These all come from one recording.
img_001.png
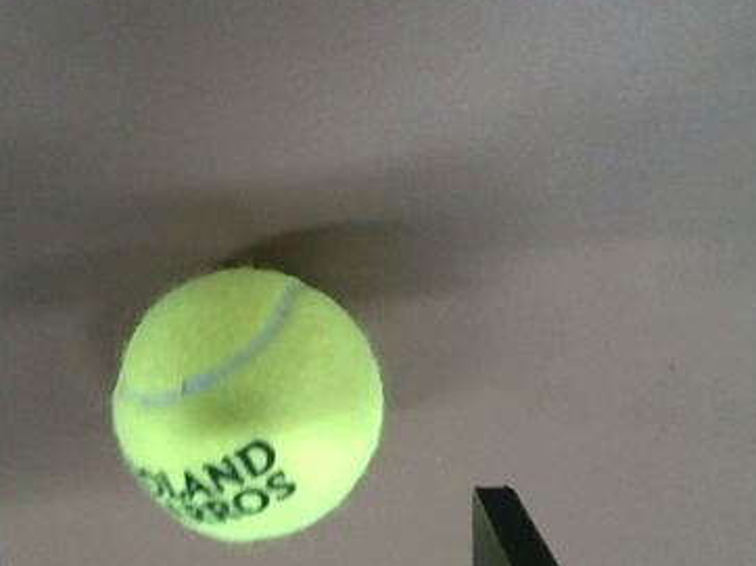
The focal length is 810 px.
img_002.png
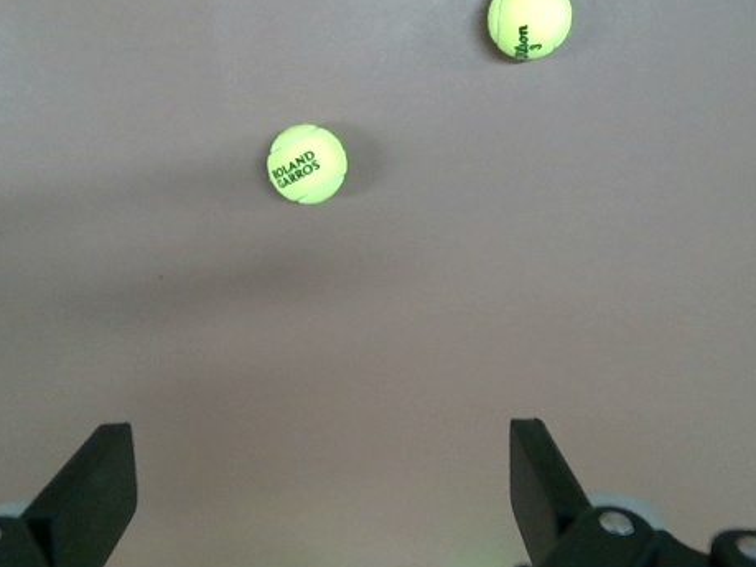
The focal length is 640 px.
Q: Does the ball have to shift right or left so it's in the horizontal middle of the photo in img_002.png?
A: left
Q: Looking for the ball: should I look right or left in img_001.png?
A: left
